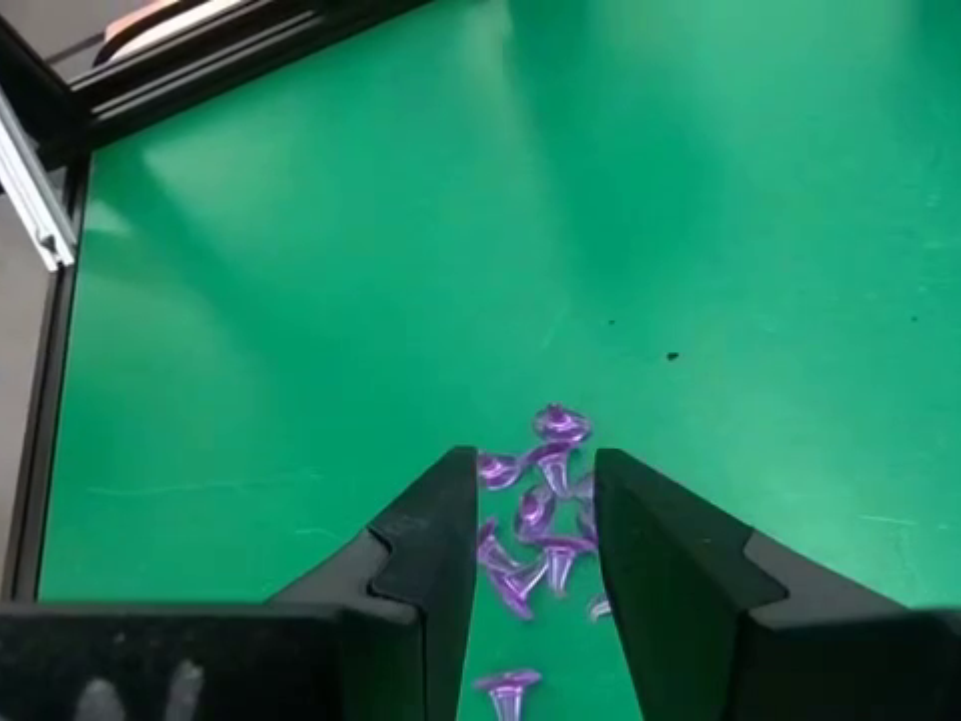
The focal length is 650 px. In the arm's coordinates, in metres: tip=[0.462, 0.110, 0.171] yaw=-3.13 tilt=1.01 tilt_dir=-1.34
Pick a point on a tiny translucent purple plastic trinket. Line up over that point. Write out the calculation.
Tiny translucent purple plastic trinket: at (561, 423)
Going straight down, the gripper lands at: (645, 652)
Error right in the picture ≈ -0.021 m
Error up in the picture ≈ 0.089 m
Picture right, in the arm's axes = (cos(yaw), sin(yaw)) = (cos(-3.13), sin(-3.13)) = (-1.000, -0.012)
Picture up, in the arm's axes = (-sin(yaw), cos(yaw)) = (0.012, -1.000)
Move = error right × picture right + error up × picture up = -0.021 × (-1.000, -0.012) + 0.089 × (0.012, -1.000) = (0.022, -0.089) m
New position = tip + move = (0.462, 0.110) + (0.022, -0.089) = (0.484, 0.021) m
Length of the move = √(0.022² + (-0.089)²) = 0.092 m
Already lined up (within 0.02 m)? 0.092 ≥ 0.02, so no
